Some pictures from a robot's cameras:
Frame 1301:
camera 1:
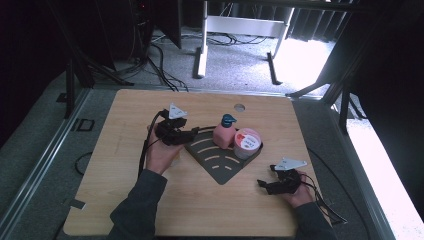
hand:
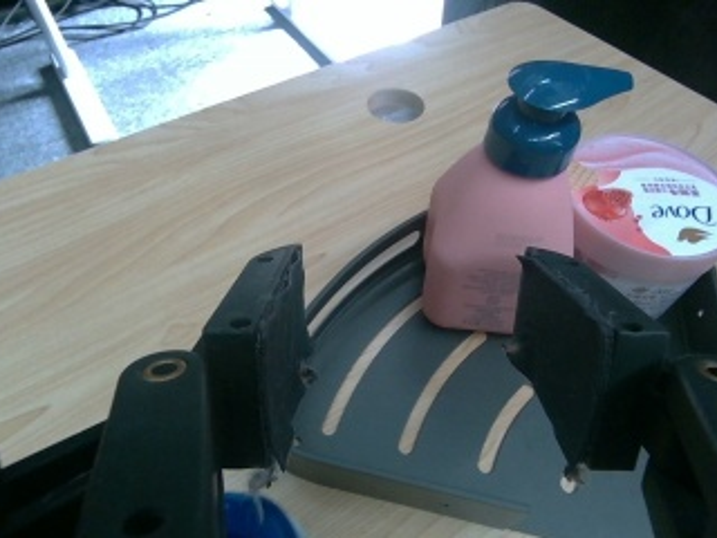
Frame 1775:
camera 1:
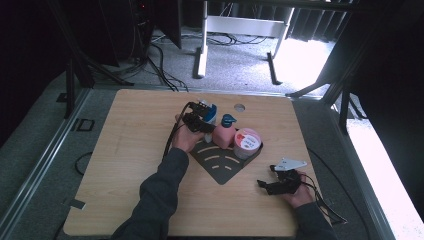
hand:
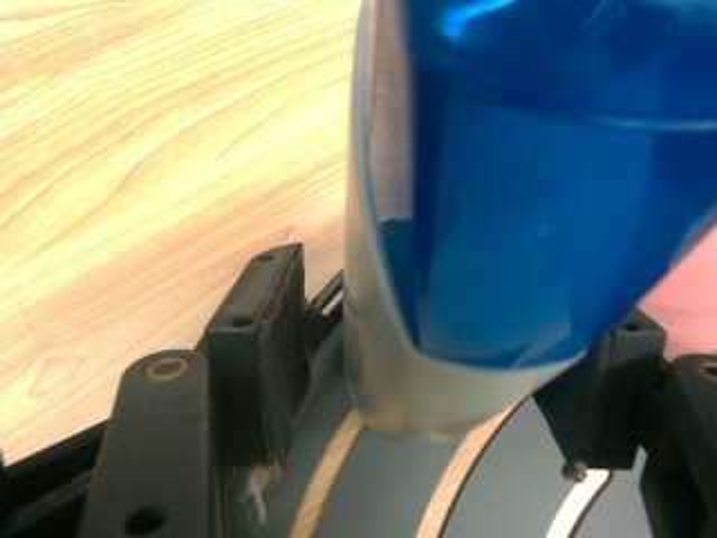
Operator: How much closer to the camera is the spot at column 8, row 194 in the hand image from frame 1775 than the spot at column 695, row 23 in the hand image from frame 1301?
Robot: 89.2 cm
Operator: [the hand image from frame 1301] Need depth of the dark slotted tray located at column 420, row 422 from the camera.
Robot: 25.4 cm
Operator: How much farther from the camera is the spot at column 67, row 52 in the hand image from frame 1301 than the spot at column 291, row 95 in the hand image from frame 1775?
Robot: 116.9 cm
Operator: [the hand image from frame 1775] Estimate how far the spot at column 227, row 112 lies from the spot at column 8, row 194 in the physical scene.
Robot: 9.7 cm
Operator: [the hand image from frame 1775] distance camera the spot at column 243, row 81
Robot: 23.1 cm
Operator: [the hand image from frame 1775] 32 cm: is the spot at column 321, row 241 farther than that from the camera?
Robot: no
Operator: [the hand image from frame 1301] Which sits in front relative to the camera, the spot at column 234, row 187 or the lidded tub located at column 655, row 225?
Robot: the lidded tub located at column 655, row 225
